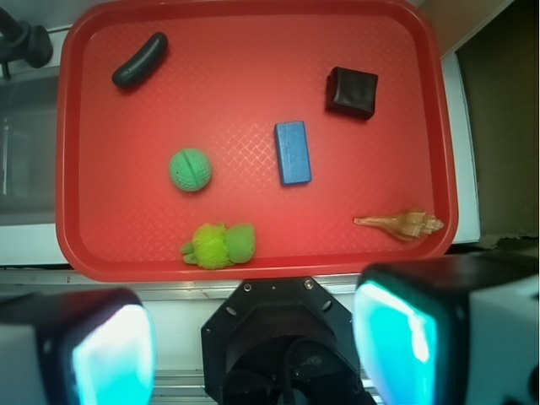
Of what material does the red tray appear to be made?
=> Textured plastic
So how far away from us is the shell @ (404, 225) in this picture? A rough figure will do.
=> 271 millimetres
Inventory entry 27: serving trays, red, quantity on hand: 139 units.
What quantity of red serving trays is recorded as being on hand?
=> 139 units
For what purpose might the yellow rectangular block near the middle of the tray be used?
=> The rectangular block near the middle of the tray is blue, not yellow.
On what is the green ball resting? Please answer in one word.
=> Tray
